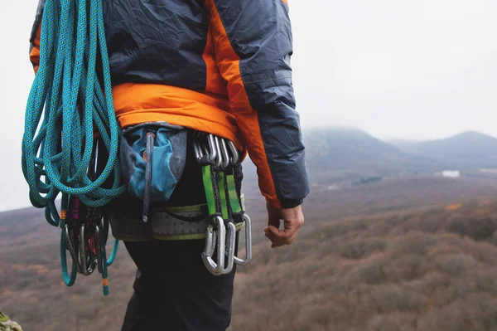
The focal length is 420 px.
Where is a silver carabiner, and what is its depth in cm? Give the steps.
Pixel: (211, 247)
Edge pixels: (213, 274), (218, 216)
Size in the image = √((218 − 213)² + (274 − 216)²) = 58 px
Real size ≈ 9.8 cm
Distance = focal length × real size / size in the image = 420 × 9.8 / 58 = 71.0 cm
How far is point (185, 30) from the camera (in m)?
0.712
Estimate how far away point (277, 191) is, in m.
0.755
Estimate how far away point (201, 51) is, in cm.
74.1
